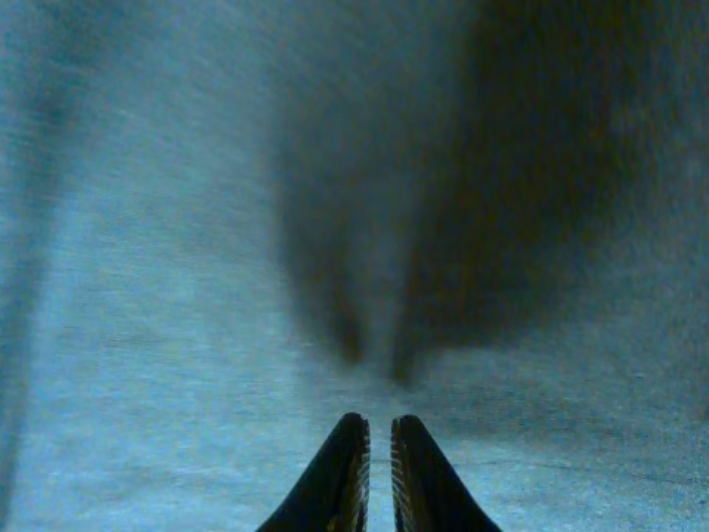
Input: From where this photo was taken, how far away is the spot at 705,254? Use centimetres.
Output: 7.2 centimetres.
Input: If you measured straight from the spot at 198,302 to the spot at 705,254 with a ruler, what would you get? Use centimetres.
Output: 9.8 centimetres.
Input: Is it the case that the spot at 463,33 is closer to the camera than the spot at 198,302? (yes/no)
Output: Yes.
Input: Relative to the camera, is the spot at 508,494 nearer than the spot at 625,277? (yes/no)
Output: No.
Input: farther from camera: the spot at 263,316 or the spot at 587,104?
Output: The spot at 263,316.
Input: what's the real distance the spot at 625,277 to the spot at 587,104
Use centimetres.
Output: 3.1 centimetres.
